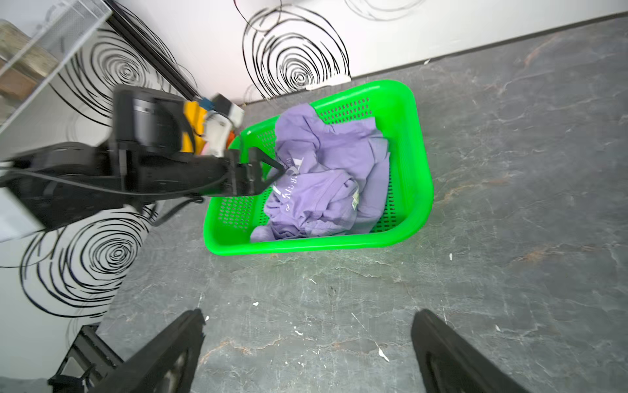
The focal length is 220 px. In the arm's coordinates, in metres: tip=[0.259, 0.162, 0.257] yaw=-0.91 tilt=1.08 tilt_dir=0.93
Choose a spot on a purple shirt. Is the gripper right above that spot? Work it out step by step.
Purple shirt: pixel (332, 177)
Where the gripper would land: (396, 336)
Gap right in the image ≈ -0.053 m
Gap up in the image ≈ 0.214 m
Image right, in the arm's axes = (cos(yaw), sin(yaw)) = (cos(-0.91), sin(-0.91)) = (0.614, -0.790)
Image up, in the arm's axes = (-sin(yaw), cos(yaw)) = (0.790, 0.614)
Move = gap right * image right + gap up * image up = -0.053 * (0.614, -0.790) + 0.214 * (0.790, 0.614) = (0.137, 0.173) m
New position = tip + move = (0.259, 0.162) + (0.137, 0.173) = (0.396, 0.335) m
Distance to move = sqrt(0.137^2 + 0.173^2) = 0.221 m
Lined up (within 0.02 m)? 0.221 >= 0.02, so no
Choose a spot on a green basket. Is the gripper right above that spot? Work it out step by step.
Green basket: pixel (417, 171)
Where the gripper would land: (396, 336)
Gap right in the image ≈ 0.070 m
Gap up in the image ≈ 0.160 m
Image right, in the arm's axes = (cos(yaw), sin(yaw)) = (cos(-0.91), sin(-0.91)) = (0.614, -0.790)
Image up, in the arm's axes = (-sin(yaw), cos(yaw)) = (0.790, 0.614)
Move = gap right * image right + gap up * image up = 0.070 * (0.614, -0.790) + 0.160 * (0.790, 0.614) = (0.169, 0.043) m
New position = tip + move = (0.259, 0.162) + (0.169, 0.043) = (0.428, 0.205) m
Distance to move = sqrt(0.169^2 + 0.043^2) = 0.174 m
Lined up (within 0.02 m)? 0.174 >= 0.02, so no
